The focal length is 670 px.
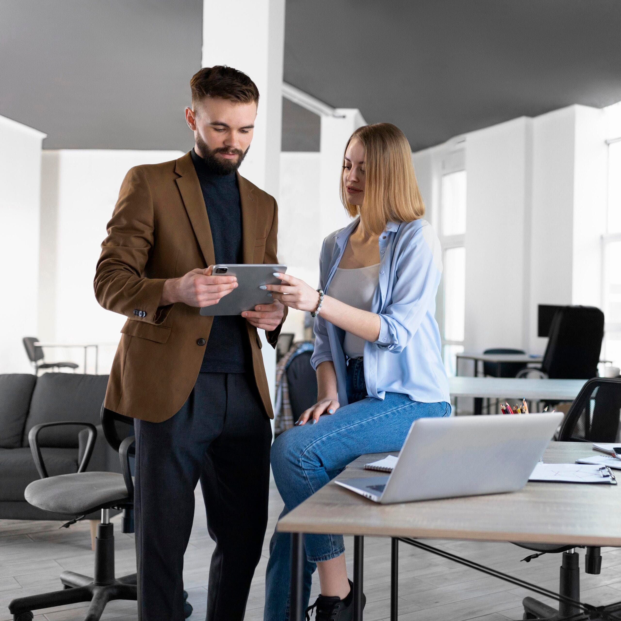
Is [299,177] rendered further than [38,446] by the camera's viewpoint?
Yes

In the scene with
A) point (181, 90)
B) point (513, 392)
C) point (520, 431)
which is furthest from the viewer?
point (181, 90)

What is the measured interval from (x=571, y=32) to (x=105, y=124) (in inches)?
256

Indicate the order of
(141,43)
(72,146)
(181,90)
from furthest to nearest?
(72,146) > (181,90) > (141,43)

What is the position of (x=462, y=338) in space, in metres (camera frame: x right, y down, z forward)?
(2.23, 0.41, 9.84)

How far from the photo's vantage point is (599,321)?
5.35m

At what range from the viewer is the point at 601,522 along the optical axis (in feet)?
3.48

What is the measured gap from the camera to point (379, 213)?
1805 mm

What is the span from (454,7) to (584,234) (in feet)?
11.5

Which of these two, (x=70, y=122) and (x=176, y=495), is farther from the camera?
(x=70, y=122)

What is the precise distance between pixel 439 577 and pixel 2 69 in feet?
24.4

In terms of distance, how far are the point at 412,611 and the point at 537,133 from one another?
7310 mm

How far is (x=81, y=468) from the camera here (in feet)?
9.77

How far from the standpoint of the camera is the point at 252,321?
1688 millimetres

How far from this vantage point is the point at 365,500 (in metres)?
1.14

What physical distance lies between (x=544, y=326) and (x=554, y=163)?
2.22m

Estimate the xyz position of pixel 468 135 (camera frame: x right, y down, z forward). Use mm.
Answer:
(2196, -2421, 9305)

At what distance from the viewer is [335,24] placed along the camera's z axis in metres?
6.13

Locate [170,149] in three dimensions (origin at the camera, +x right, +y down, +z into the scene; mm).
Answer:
(-2317, -2672, 11133)

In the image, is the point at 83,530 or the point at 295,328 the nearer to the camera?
the point at 83,530

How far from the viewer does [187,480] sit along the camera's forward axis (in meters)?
1.69

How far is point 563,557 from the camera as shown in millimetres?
2154

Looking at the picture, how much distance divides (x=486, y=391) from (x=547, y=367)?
207 centimetres
